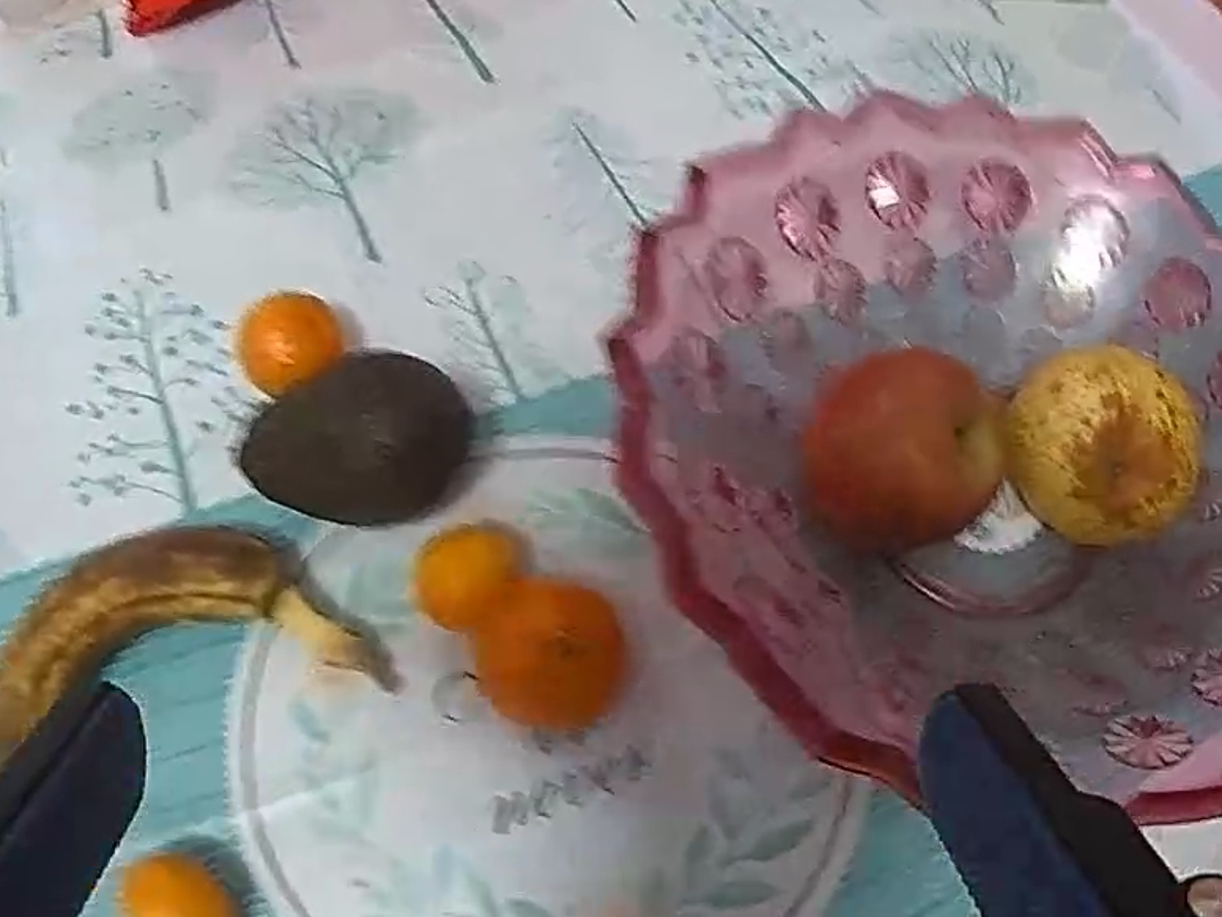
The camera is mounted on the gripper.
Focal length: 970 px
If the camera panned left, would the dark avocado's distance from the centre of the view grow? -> no
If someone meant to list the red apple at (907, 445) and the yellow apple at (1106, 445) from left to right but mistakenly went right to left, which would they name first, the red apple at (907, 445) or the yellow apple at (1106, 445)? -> the yellow apple
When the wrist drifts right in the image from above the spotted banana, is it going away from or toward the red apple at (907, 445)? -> toward
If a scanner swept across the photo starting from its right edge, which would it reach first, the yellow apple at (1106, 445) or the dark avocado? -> the yellow apple
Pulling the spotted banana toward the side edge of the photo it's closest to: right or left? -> left
